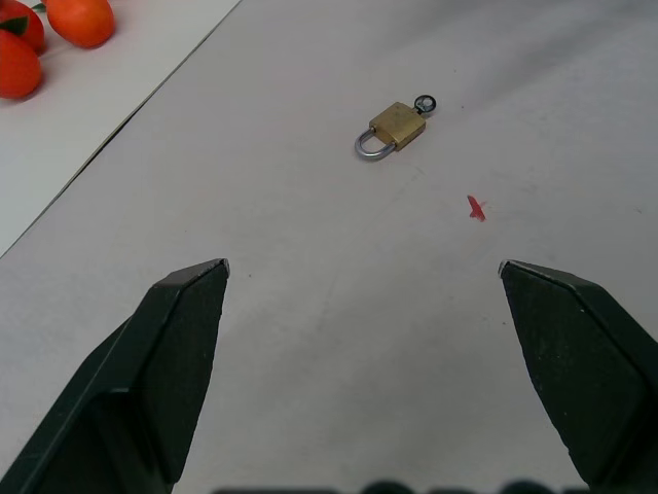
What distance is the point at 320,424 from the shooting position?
157 millimetres

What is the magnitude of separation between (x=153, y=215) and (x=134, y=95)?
0.098m

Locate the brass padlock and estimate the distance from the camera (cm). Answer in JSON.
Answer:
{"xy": [394, 128], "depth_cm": 22.1}

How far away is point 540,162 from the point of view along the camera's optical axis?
210 millimetres

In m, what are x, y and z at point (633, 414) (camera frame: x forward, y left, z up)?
(0.061, -0.046, -0.025)

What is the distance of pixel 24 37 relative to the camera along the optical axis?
0.266 metres

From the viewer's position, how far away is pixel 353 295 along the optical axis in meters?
0.185

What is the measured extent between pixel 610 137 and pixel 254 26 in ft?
0.764

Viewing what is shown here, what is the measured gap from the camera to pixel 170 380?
6.7cm

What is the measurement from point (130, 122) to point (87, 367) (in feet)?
0.732

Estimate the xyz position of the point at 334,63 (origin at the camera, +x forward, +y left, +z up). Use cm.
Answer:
(25.3, -0.4, 11.6)

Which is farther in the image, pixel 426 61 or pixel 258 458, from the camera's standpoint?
pixel 426 61

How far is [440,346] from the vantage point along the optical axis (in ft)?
0.541

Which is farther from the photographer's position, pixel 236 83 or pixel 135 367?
pixel 236 83

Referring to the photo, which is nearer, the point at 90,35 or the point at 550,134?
the point at 550,134

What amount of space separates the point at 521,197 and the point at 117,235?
207 mm

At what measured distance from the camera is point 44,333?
18.7 centimetres

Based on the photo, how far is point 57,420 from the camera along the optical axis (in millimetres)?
56
